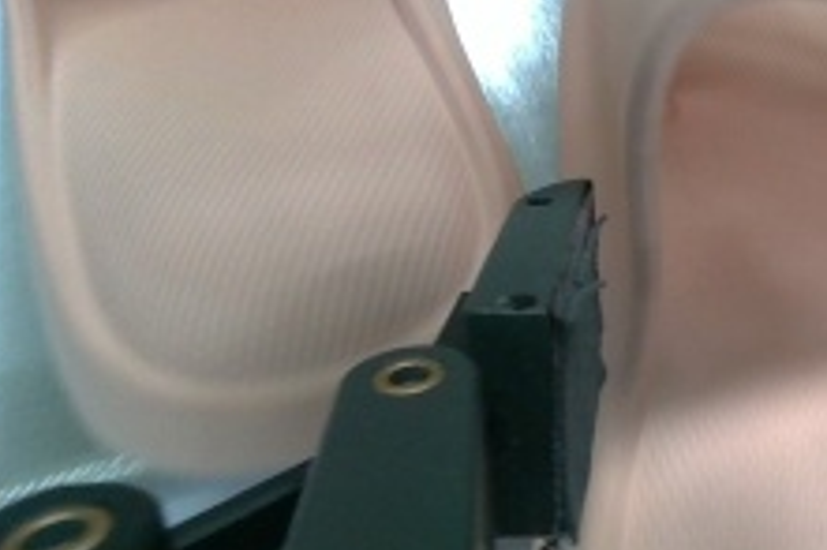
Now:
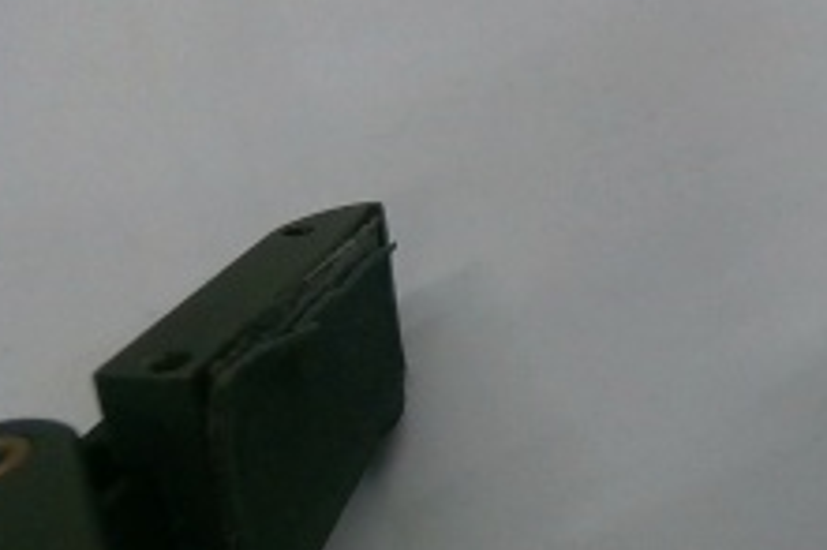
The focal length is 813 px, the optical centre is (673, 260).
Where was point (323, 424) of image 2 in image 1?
on the gripper
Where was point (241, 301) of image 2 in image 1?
on the gripper
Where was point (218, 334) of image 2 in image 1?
on the gripper
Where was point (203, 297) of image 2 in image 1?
on the gripper
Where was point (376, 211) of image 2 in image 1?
on the gripper
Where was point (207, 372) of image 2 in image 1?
on the gripper
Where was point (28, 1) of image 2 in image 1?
out of view
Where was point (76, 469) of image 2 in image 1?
on the gripper
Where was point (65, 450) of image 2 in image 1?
on the gripper
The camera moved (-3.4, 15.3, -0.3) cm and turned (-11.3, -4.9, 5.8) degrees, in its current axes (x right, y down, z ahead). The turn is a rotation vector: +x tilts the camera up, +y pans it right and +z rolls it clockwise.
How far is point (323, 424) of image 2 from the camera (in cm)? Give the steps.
Match in image 1: it moves with the camera, so can't triangulate
Estimated depth ≈ 7.4 cm
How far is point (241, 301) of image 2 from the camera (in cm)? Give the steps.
Match in image 1: it moves with the camera, so can't triangulate
Estimated depth ≈ 6.9 cm
